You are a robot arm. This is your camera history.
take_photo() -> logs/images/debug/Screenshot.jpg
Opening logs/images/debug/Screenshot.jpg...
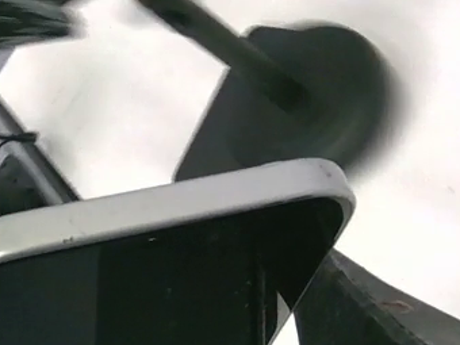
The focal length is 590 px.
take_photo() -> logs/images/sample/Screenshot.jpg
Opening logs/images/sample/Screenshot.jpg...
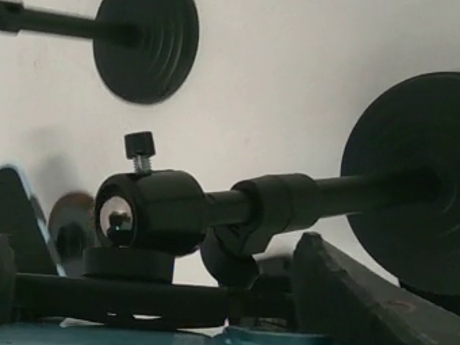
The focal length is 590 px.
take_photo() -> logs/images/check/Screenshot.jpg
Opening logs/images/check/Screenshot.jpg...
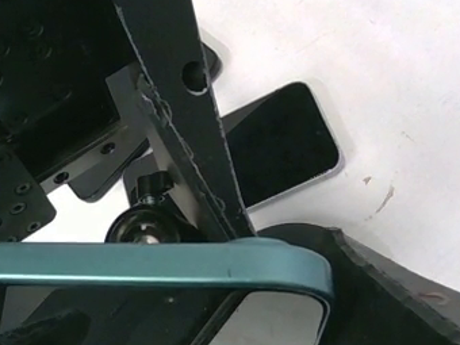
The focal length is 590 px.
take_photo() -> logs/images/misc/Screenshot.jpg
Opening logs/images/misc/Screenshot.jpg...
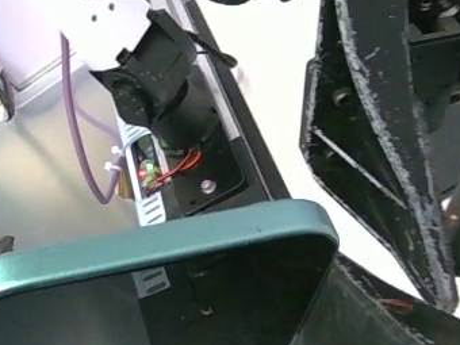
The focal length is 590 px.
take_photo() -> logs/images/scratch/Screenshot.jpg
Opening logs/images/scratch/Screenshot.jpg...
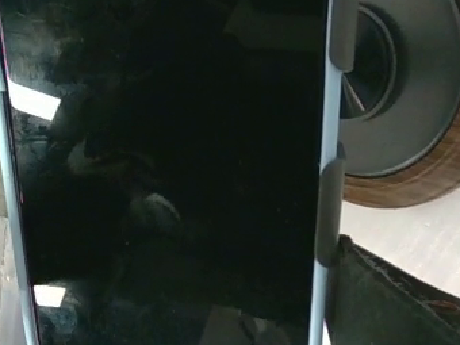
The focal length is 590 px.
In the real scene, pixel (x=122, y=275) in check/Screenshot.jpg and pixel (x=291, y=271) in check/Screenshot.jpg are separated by 3.3 cm, point to point.
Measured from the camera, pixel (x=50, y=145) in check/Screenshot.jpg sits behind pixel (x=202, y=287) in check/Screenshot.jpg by 7.2 cm.
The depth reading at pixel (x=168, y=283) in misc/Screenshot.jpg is 10.8 cm.
